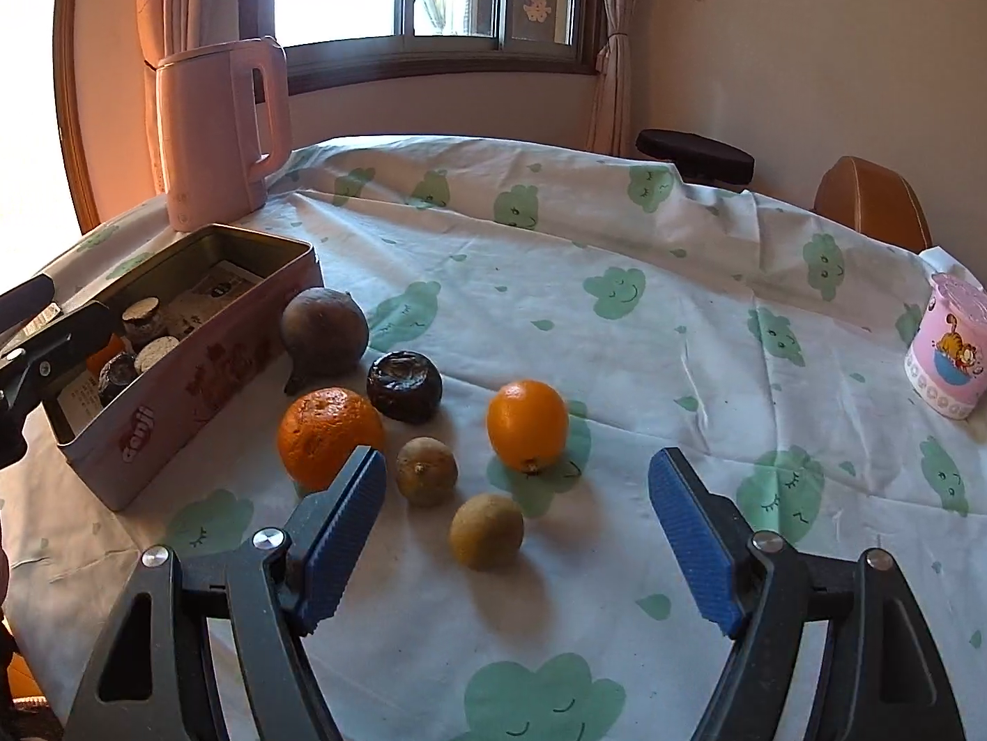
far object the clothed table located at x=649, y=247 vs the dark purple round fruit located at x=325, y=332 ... the clothed table
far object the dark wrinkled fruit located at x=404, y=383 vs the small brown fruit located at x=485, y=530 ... the dark wrinkled fruit
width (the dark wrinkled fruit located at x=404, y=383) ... 1.4 inches
